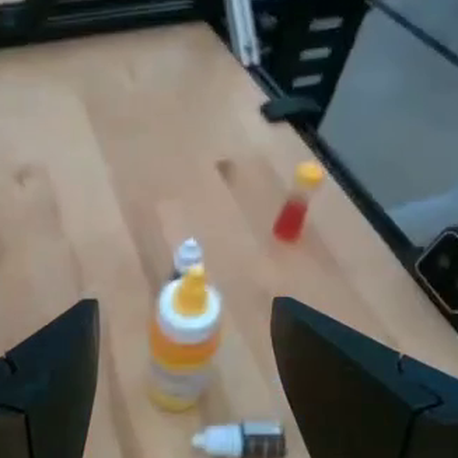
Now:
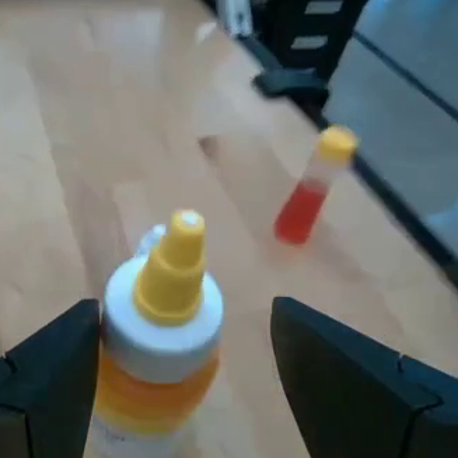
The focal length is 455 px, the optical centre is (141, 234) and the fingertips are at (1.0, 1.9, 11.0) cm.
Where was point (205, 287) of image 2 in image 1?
[209, 295]
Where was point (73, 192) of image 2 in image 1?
[128, 211]
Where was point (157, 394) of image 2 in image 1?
[189, 350]
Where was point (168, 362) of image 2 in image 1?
[192, 334]
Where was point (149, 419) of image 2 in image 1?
[186, 364]
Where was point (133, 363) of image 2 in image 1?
[173, 333]
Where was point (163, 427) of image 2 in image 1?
[195, 370]
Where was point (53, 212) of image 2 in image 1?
[116, 227]
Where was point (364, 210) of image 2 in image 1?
[344, 209]
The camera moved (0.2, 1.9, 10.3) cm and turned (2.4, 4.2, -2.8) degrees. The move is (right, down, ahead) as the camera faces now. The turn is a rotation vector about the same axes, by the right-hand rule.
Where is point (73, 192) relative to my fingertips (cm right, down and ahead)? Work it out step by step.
Same point in image 1: (128, 211)
Lens distortion: small
Corrected for the turn = (128, 211) rotated by (-2.4, -4.2, 2.8) degrees = (95, 229)
Parallax in y = 229 - 192 = 37 px
Pixels from centre = 229 - 234 = -5 px
Depth = (focal length * move down - pixels from centre * move ahead) / parallax = (455 * 1.9 - (-5) * 10.3) / 37 = (864.5 - (-51.5)) / 37 = 916 / 37 = 24.8 cm
Right of the camera = (x - centre x) * depth / focal length = (73 - 141) * 24.8 / 455 = -3.7 cm
Down from the camera = (y - centre y) * depth / focal length = (192 - 234) * 24.8 / 455 = -2.3 cm
Offset = (right, down, depth) - fingertips = (-3.7, -2.3, 24.8) - (1.0, 1.9, 11.0) = (-4.7, -4.2, 13.8) cm
Would closing now pinch that exact spot? no
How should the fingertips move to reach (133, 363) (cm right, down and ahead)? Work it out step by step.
Same point in image 1: (173, 333)
Lens distortion: small
Corrected for the turn = (173, 333) rotated by (-2.4, -4.2, 2.8) degrees = (134, 354)
Parallax in y = 354 - 363 = -9 px, too small to triangulate
Estimated depth ≈ 9.9 cm
Right of the camera = (x - centre x) * depth / focal length = (133 - 141) * 9.9 / 455 = -0.2 cm
Down from the camera = (y - centre y) * depth / focal length = (363 - 234) * 9.9 / 455 = 2.8 cm
Offset = (right, down, depth) - fingertips = (-0.2, 2.8, 9.9) - (1.0, 1.9, 11.0) = (-1.2, 0.9, -1.1) cm
Would closing now pinch that exact spot? yes
